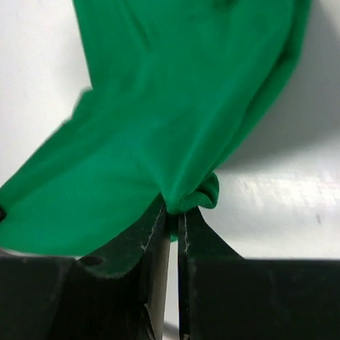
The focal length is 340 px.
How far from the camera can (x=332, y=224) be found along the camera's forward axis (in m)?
0.23

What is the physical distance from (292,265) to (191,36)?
0.25 metres

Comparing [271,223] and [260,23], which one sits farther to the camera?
[271,223]

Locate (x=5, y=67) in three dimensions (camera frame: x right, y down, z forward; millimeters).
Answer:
(-249, -155, 511)

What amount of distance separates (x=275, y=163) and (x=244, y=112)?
0.191ft

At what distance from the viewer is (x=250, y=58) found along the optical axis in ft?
0.69

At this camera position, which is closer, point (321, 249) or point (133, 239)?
point (133, 239)

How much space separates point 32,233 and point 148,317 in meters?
0.22

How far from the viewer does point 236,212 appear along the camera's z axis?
0.28 meters

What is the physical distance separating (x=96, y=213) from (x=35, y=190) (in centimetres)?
6.4

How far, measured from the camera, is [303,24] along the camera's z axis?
0.21 meters

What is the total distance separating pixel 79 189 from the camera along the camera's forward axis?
0.887 ft

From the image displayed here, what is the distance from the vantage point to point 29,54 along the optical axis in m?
0.46

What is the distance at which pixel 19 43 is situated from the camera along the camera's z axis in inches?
18.52

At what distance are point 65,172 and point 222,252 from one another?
0.23 m

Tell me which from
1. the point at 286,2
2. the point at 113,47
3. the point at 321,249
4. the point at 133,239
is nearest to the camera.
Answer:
the point at 133,239

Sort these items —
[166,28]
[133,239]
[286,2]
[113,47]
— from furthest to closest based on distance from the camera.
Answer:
1. [113,47]
2. [166,28]
3. [286,2]
4. [133,239]

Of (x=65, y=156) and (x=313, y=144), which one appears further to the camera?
(x=65, y=156)

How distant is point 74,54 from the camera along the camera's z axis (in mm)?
387

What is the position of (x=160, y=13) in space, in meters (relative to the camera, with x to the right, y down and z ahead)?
(-0.008, -0.132, 0.278)

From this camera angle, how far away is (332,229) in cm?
22.7

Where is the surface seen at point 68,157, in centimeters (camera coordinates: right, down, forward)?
(-8.7, -1.1, 29.2)

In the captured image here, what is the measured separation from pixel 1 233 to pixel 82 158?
0.277 feet
